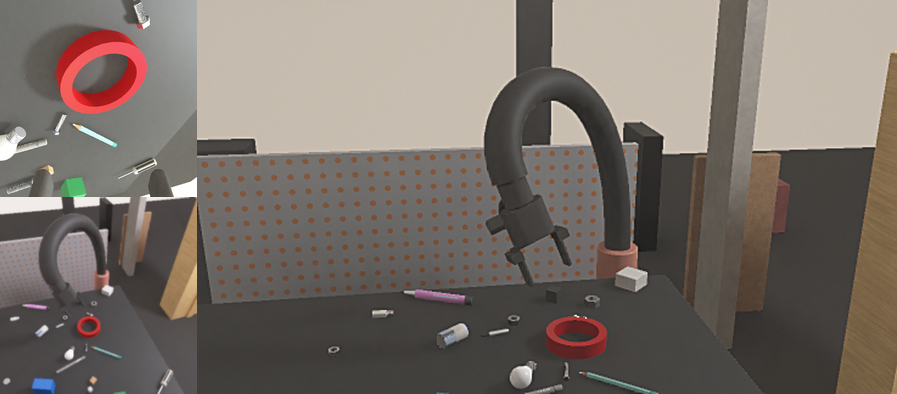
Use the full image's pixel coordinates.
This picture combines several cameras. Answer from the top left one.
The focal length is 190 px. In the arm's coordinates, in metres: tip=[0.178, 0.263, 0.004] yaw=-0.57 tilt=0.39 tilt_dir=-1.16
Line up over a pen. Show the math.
Pen: pixel (18, 149)
Where the gripper would land: (66, 78)
Offset right in the image ≈ -0.085 m
Offset up in the image ≈ -0.126 m
Image right, in the arm's axes = (cos(yaw), sin(yaw)) = (cos(-0.57), sin(-0.57)) = (0.842, -0.540)
Image up, in the arm's axes = (-sin(yaw), cos(yaw)) = (0.540, 0.842)
Move = offset right * image right + offset up * image up = -0.085 * (0.842, -0.540) + (-0.126) * (0.540, 0.842) = (-0.140, -0.060) m
Target = tip + move = (0.178, 0.263) + (-0.140, -0.060) = (0.038, 0.203) m
Distance to move = sqrt((-0.140)^2 + (-0.060)^2) = 0.152 m
Already lined up (within 0.02 m)? 0.152 >= 0.02, so no
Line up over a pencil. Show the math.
Pencil: pixel (95, 135)
Where the gripper would land: (66, 78)
Offset right in the image ≈ 0.031 m
Offset up in the image ≈ -0.149 m
Image right, in the arm's axes = (cos(yaw), sin(yaw)) = (cos(-0.57), sin(-0.57)) = (0.842, -0.540)
Image up, in the arm's axes = (-sin(yaw), cos(yaw)) = (0.540, 0.842)
Move = offset right * image right + offset up * image up = 0.031 * (0.842, -0.540) + (-0.149) * (0.540, 0.842) = (-0.054, -0.142) m
Target = tip + move = (0.178, 0.263) + (-0.054, -0.142) = (0.124, 0.121) m
Distance to move = sqrt((-0.054)^2 + (-0.142)^2) = 0.152 m
Already lined up (within 0.02 m)? 0.152 >= 0.02, so no
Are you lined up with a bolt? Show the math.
Bolt: pixel (141, 15)
Where the gripper would land: (66, 78)
Offset right in the image ≈ 0.082 m
Offset up in the image ≈ 0.043 m
Image right, in the arm's axes = (cos(yaw), sin(yaw)) = (cos(-0.57), sin(-0.57)) = (0.842, -0.540)
Image up, in the arm's axes = (-sin(yaw), cos(yaw)) = (0.540, 0.842)
Move = offset right * image right + offset up * image up = 0.082 * (0.842, -0.540) + 0.043 * (0.540, 0.842) = (0.092, -0.008) m
Target = tip + move = (0.178, 0.263) + (0.092, -0.008) = (0.270, 0.255) m
Distance to move = sqrt(0.092^2 + (-0.008)^2) = 0.092 m
Lined up (within 0.02 m)? 0.092 >= 0.02, so no
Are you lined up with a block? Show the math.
Block: pixel (49, 169)
Where the gripper would land: (66, 78)
Offset right in the image ≈ -0.059 m
Offset up in the image ≈ -0.215 m
Image right, in the arm's axes = (cos(yaw), sin(yaw)) = (cos(-0.57), sin(-0.57)) = (0.842, -0.540)
Image up, in the arm's axes = (-sin(yaw), cos(yaw)) = (0.540, 0.842)
Move = offset right * image right + offset up * image up = -0.059 * (0.842, -0.540) + (-0.215) * (0.540, 0.842) = (-0.166, -0.149) m
Target = tip + move = (0.178, 0.263) + (-0.166, -0.149) = (0.012, 0.114) m
Distance to move = sqrt((-0.166)^2 + (-0.149)^2) = 0.223 m
Lined up (within 0.02 m)? 0.223 >= 0.02, so no
